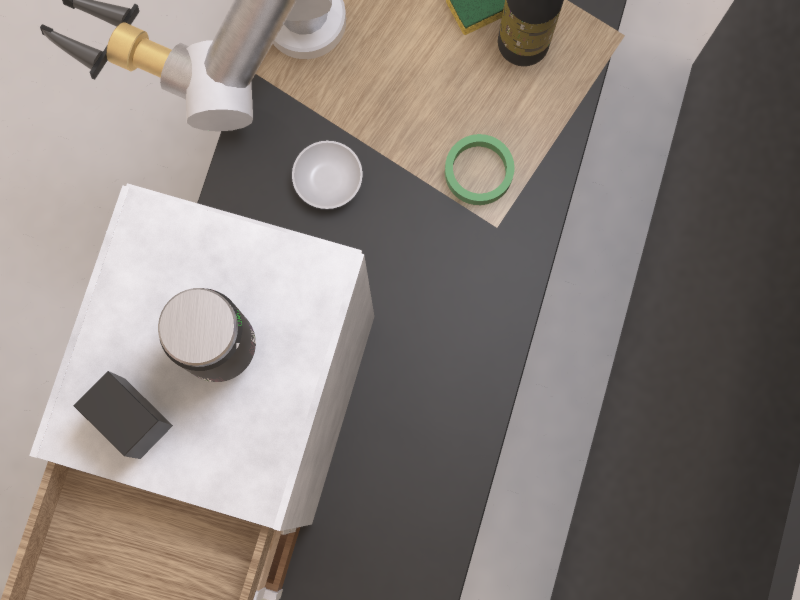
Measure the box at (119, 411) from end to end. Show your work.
Real size ≈ 8.8 cm
Edge pixels: (93, 385), (153, 445)
Size in the image = √((153 − 93)² + (445 − 385)²) = 85 px
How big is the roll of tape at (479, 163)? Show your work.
Real size ≈ 10.1 cm
Edge pixels: (479, 134), (479, 204)
Size in the image = 204 − 134 = 70 px
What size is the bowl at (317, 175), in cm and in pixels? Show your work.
Real size ≈ 9.7 cm
Edge pixels: (292, 175), (361, 175)
Size in the image = 361 − 292 = 69 px
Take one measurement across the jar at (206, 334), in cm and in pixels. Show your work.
Real size ≈ 7.6 cm
Edge pixels: (177, 364), (235, 306)
Size in the image = √((235 − 177)² + (364 − 306)²) = 82 px
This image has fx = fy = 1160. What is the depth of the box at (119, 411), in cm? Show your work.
Distance from the camera = focal length × real size / size in the image = 1160 × 8.8 / 85 = 120.1 cm
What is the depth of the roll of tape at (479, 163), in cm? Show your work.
Distance from the camera = focal length × real size / size in the image = 1160 × 10.1 / 70 = 167.4 cm
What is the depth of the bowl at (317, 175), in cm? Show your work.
Distance from the camera = focal length × real size / size in the image = 1160 × 9.7 / 69 = 163.1 cm
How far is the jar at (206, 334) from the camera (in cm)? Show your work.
Distance from the camera = focal length × real size / size in the image = 1160 × 7.6 / 82 = 107.5 cm
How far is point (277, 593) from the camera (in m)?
1.49
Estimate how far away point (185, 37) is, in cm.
252.0
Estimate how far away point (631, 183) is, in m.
2.46
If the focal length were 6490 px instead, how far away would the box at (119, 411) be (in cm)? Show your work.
Distance from the camera = focal length × real size / size in the image = 6490 × 8.8 / 85 = 671.9 cm
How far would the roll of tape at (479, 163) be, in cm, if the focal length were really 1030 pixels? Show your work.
Distance from the camera = focal length × real size / size in the image = 1030 × 10.1 / 70 = 148.6 cm
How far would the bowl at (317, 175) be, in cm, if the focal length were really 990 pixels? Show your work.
Distance from the camera = focal length × real size / size in the image = 990 × 9.7 / 69 = 139.2 cm
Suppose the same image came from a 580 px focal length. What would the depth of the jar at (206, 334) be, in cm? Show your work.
Distance from the camera = focal length × real size / size in the image = 580 × 7.6 / 82 = 53.8 cm
